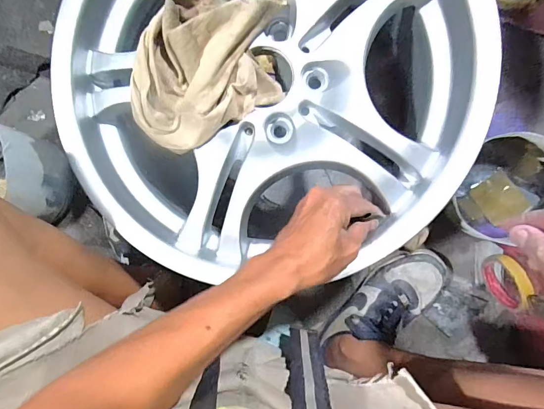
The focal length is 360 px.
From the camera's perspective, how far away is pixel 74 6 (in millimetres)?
394

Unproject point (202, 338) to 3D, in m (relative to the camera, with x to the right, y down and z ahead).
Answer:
(-0.053, 0.102, 0.274)

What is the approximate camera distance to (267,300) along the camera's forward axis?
29.7 cm

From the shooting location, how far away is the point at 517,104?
591 millimetres

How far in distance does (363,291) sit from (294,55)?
0.36 m

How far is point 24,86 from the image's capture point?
65.6 cm

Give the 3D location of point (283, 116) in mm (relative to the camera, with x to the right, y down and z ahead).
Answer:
(13, -103, 427)

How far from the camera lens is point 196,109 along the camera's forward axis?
0.38m

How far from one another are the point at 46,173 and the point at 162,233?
0.29 meters

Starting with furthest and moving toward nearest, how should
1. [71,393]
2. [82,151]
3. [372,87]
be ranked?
1. [372,87]
2. [82,151]
3. [71,393]

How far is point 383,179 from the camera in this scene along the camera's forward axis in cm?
40.5

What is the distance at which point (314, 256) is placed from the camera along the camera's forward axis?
324 mm

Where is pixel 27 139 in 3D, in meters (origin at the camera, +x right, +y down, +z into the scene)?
(-0.387, -0.103, 0.552)

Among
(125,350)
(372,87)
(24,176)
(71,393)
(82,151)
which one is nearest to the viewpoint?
(71,393)

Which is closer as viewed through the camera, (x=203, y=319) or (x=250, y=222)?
(x=203, y=319)

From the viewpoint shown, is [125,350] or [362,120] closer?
[125,350]

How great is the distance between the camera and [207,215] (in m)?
0.41

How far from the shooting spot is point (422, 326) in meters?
0.62

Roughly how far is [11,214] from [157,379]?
20.4 centimetres

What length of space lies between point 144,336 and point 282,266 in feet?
0.41

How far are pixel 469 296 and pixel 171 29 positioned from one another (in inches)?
23.49

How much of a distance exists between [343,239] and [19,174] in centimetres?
47.7
